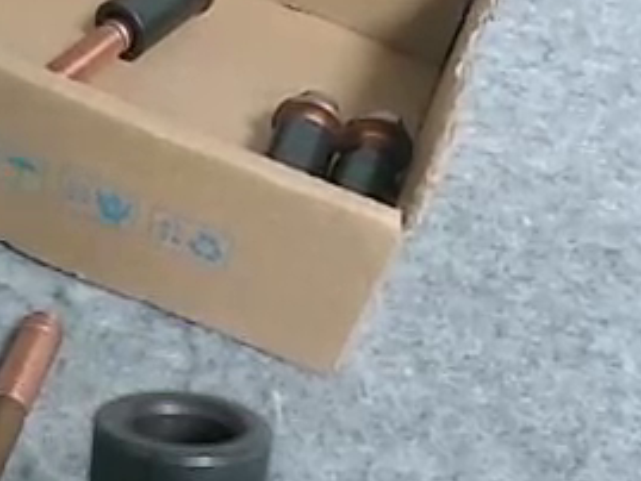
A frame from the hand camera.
Work out how far the cardboard box located at <79, 179> is from the camera's viewpoint. (Unit: cm)
Answer: Estimated at 23 cm.
Depth check: which is nearer the camera, the spot at <611, 151> or the spot at <399, 427>?
Answer: That would be the spot at <399, 427>.
How far is the spot at <1, 355> from where the picture was taken, in cm?
Answer: Depth: 23 cm.
Guess how far the spot at <203, 41> is from the lens. (Unit: cm)
Answer: The spot at <203, 41> sits about 34 cm away.
Measure the cardboard box located at <79, 179> to the spot at <399, 427>, straight line. (Unit: cm)
Answer: Around 9 cm.
Estimate how far the spot at <611, 151> lies from the spot at <592, 441> in the physical scene. (Unit: cm)
Answer: Roughly 12 cm in a straight line.
